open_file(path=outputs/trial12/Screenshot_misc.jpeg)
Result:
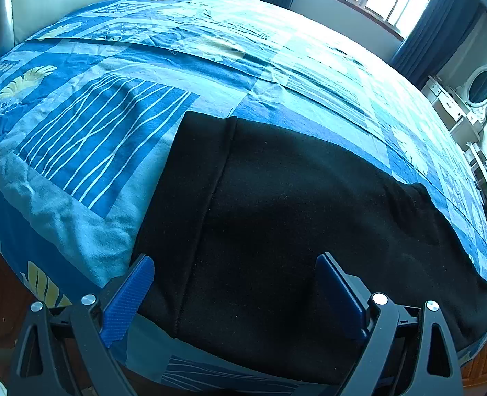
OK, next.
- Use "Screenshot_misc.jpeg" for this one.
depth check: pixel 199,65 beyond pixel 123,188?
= yes
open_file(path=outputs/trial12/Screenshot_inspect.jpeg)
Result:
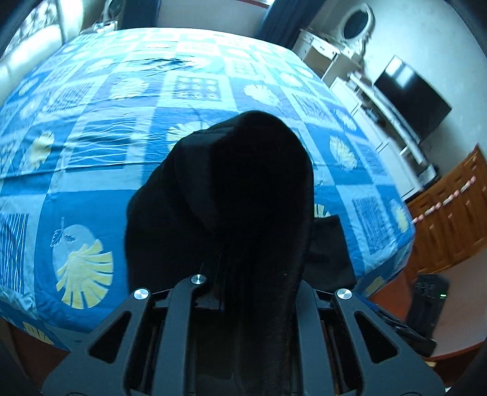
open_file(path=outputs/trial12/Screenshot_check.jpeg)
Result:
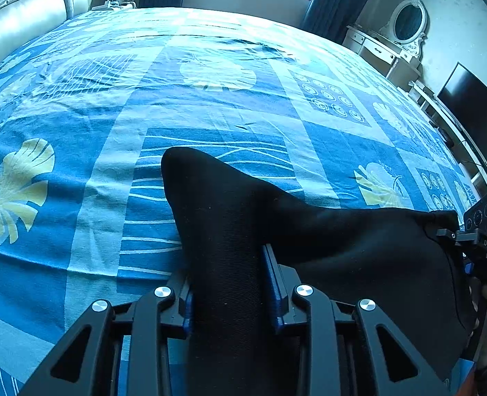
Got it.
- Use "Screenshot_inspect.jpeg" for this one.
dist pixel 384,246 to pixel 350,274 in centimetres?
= 20.9
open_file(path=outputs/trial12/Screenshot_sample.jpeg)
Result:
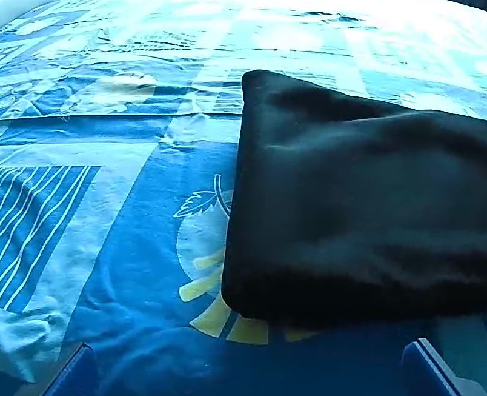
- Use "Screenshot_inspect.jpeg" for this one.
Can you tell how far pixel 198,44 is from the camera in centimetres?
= 73.5
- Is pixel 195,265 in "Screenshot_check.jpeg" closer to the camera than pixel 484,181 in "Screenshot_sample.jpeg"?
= yes
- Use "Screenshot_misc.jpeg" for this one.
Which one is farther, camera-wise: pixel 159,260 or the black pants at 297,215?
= black pants at 297,215
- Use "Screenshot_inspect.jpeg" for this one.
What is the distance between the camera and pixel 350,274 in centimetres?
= 29.4
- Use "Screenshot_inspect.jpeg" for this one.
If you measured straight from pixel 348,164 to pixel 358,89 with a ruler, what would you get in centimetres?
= 175.4
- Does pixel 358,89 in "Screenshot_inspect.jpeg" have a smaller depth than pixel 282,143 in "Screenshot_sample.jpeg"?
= no
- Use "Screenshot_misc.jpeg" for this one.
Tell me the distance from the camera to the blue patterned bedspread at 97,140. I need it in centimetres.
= 14.9
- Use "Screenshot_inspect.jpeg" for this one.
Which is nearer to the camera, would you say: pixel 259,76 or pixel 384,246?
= pixel 384,246
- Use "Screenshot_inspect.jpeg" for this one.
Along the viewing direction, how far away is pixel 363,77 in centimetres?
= 149.0
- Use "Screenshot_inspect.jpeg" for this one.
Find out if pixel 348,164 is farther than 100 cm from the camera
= no
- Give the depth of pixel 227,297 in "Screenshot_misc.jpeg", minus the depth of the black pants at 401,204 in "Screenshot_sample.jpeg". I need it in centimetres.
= -10.8
